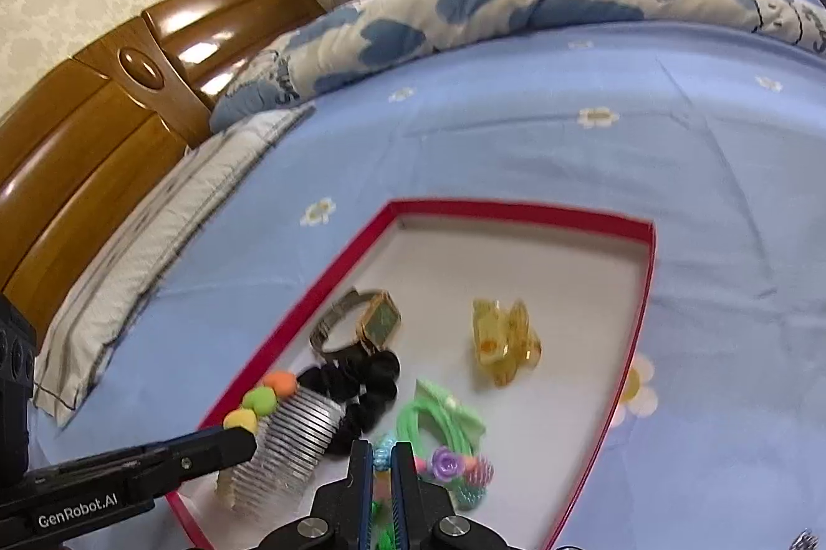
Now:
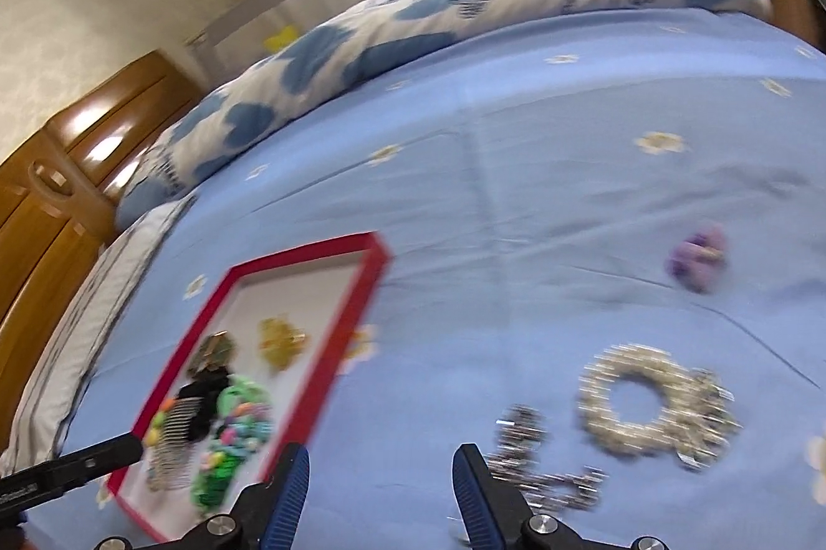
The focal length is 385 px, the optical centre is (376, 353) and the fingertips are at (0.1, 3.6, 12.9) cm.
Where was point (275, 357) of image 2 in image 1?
[503, 369]
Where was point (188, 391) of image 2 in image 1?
[324, 378]
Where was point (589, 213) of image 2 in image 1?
out of view
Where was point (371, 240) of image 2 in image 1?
[652, 232]
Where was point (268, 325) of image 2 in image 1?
[487, 313]
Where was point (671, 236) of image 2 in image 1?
out of view
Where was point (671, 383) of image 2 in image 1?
out of view
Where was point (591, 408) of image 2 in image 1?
out of view
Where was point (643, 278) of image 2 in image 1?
out of view
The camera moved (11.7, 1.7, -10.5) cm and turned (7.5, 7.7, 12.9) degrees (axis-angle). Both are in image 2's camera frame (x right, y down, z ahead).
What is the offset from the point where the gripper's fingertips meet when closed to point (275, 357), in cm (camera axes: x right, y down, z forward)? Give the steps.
In image 1: (503, 369)
Lens distortion: small
With the camera's turn undone = (503, 369) rotated by (-7.5, -7.7, -12.9) degrees = (455, 396)
Parallax in x = 455 - 275 = 180 px
Pixels from centre = 455 - 376 = 79 px
Depth = (focal length * move right - pixels from centre * move ahead) / parallax = (385 * 11.7 - 79 * (-10.5)) / 180 = (4504.5 - (-829.5)) / 180 = 5334 / 180 = 29.6 cm
Right of the camera: about -7.9 cm
Down from the camera: about 0.4 cm
Offset = (right, down, depth) - fingertips = (-7.9, 0.4, 29.6) - (0.1, 3.6, 12.9) = (-8.0, -3.2, 16.7) cm
Is that point where the fingertips would close? no
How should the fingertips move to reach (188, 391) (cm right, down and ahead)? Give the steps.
In image 1: (324, 378)
Lens distortion: too large to triangulate
Estimated depth: about 32.1 cm
Right of the camera: about -17.2 cm
Down from the camera: about 3.5 cm
Offset = (right, down, depth) - fingertips = (-17.2, 3.5, 32.1) - (0.1, 3.6, 12.9) = (-17.3, -0.1, 19.2) cm
Is that point where the fingertips would close? no
